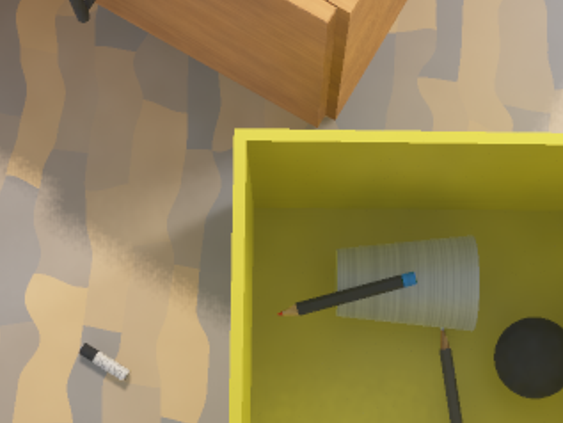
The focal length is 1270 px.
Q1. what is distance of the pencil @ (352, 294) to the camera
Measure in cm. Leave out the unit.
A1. 99.8

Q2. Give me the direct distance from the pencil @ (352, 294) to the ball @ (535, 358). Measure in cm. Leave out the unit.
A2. 15.4

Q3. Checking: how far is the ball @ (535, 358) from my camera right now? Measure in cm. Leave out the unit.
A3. 99.8

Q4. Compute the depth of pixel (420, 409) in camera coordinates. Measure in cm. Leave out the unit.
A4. 105.5

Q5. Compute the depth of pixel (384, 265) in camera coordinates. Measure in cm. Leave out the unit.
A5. 101.1

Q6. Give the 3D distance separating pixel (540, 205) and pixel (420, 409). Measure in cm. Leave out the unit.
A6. 20.1

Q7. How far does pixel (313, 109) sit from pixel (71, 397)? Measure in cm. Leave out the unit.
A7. 31.0

